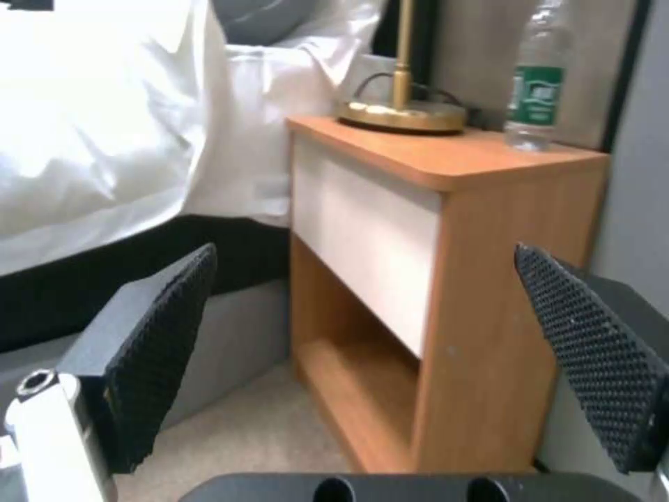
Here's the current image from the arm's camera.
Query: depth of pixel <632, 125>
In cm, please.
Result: 42.3 cm
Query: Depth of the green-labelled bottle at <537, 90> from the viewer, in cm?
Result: 41.2 cm
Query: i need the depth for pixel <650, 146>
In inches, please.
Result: 16.2 in
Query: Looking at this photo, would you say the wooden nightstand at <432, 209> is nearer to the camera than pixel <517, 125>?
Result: yep
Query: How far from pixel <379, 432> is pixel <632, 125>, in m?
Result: 0.489 m
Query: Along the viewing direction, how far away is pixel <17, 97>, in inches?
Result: 14.5 in
